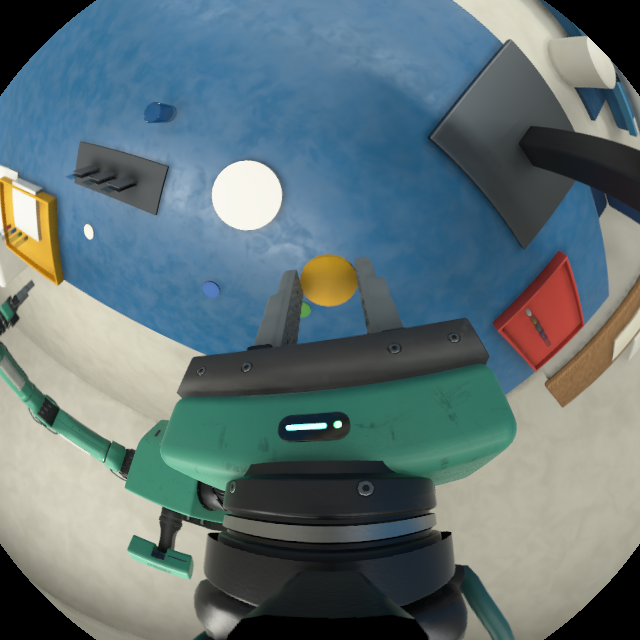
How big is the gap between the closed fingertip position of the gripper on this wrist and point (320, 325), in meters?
0.359

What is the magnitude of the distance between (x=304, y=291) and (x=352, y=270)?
3.7cm

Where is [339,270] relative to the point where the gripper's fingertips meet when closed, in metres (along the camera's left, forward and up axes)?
(-0.008, -0.007, 0.002)

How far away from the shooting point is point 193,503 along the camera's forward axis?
0.401 m

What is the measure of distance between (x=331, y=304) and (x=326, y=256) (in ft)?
0.126

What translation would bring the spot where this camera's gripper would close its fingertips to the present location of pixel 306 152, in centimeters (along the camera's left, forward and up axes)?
(2.6, 13.1, 22.2)

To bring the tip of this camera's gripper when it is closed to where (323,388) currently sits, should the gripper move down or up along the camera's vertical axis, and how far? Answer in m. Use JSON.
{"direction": "down", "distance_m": 0.051}

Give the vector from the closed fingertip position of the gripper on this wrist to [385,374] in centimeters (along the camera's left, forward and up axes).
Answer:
(-1.3, -9.7, -4.6)

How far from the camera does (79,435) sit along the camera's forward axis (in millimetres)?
426

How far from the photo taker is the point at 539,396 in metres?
2.042

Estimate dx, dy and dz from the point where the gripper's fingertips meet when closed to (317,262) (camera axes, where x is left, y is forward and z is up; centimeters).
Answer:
(0.7, -1.1, 0.7)

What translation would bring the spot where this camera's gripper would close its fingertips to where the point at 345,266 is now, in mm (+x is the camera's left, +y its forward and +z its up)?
(-11, -9, 5)

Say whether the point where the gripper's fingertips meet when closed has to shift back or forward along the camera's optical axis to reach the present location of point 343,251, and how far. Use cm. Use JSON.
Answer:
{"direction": "forward", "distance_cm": 24.2}

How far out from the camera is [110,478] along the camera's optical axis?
202.6 centimetres

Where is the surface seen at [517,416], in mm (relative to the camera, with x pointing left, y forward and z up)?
(-2712, 2233, -1325)

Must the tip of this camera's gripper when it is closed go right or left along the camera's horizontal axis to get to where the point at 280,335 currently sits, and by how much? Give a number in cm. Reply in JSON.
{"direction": "left", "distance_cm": 2.4}

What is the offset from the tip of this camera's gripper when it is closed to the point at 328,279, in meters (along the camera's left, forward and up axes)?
(0.000, -0.003, -0.003)

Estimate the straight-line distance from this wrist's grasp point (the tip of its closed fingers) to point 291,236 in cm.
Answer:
25.7

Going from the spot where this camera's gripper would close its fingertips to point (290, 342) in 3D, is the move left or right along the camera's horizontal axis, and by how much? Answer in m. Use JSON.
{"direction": "left", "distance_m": 0.021}

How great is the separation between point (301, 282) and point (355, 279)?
0.122 ft
